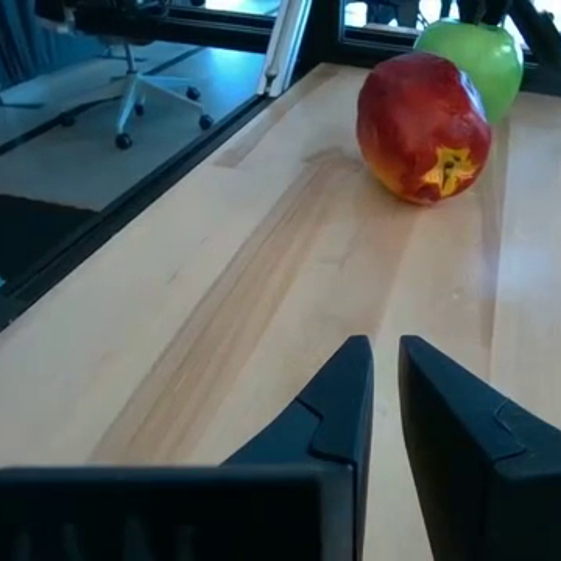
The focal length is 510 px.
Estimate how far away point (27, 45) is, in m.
2.450
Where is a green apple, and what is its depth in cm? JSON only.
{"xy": [480, 47], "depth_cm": 34.5}
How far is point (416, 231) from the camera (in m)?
0.269
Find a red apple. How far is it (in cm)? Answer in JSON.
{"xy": [424, 134], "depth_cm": 26.0}
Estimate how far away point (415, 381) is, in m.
0.089
